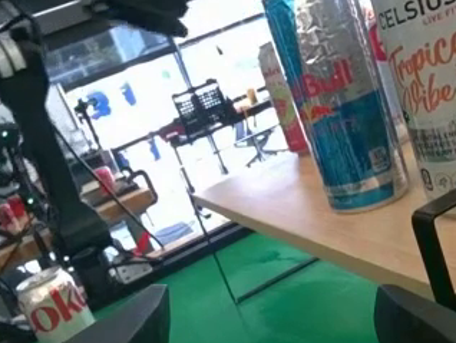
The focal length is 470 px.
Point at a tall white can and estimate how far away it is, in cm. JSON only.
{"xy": [450, 23], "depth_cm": 19.0}
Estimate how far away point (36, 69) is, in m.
0.574
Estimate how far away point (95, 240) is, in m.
0.727
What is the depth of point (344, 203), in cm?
28.9
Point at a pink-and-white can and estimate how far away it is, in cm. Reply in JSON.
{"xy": [52, 303], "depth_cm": 56.4}
